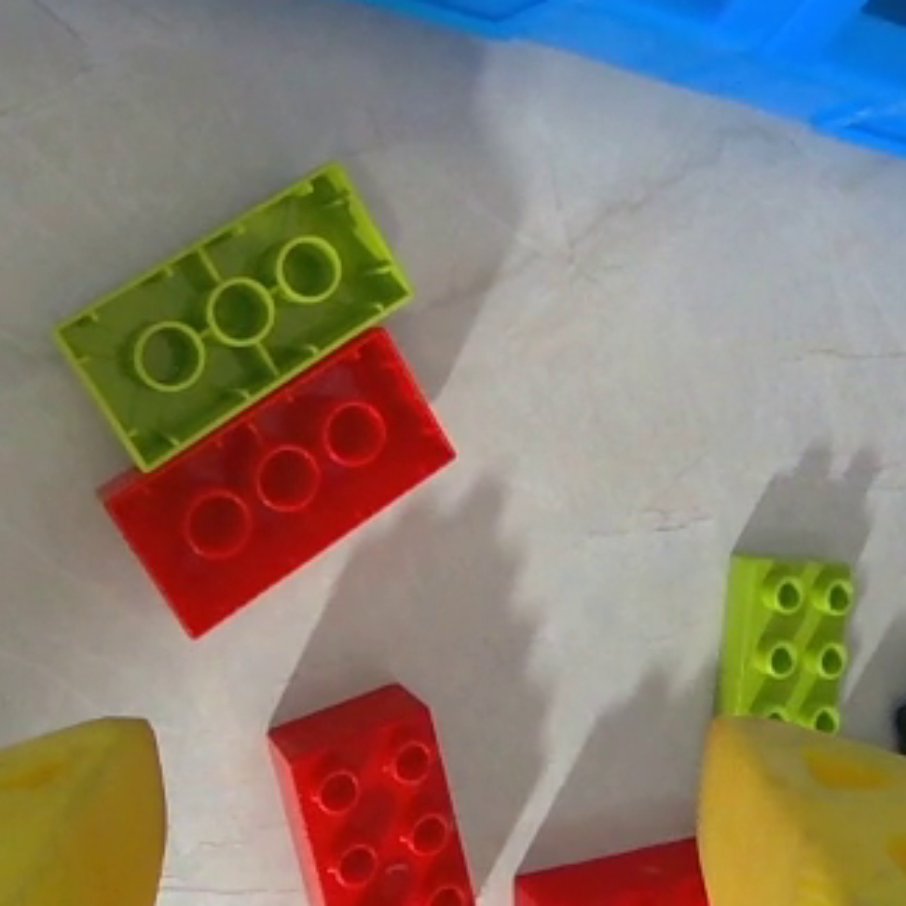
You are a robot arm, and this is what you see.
<question>Check whether the width of the lime green brick @ (x=272, y=292) is under 77 mm.</question>
<answer>yes</answer>
<question>Depth reading at the lime green brick @ (x=272, y=292)? Tell me briefly.</question>
<answer>Approximately 215 mm.</answer>
<question>From where this photo was taken, how far away is the red lego @ (x=359, y=767)? Answer in a sentence.</question>
<answer>I'd say 223 mm.</answer>
